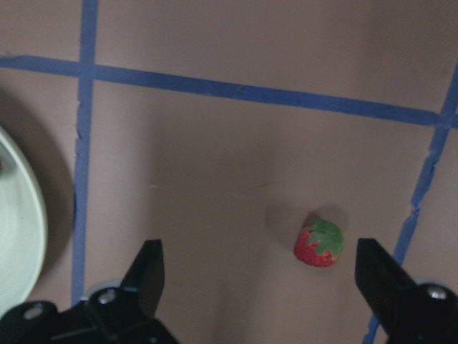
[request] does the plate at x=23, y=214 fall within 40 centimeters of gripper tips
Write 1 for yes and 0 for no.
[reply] 1
